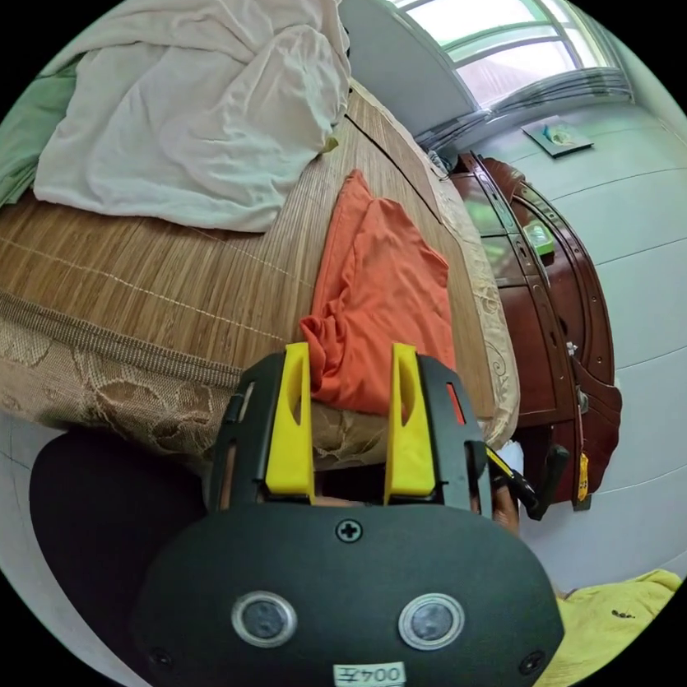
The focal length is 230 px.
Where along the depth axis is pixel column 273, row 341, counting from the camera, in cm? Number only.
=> 18.4
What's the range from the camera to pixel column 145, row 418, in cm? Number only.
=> 11.6
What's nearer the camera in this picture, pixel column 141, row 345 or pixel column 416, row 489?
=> pixel column 416, row 489
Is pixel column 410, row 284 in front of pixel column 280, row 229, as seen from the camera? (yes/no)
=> No.
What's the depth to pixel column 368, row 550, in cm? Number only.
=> 4.0
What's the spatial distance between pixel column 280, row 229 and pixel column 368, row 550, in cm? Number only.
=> 25.6
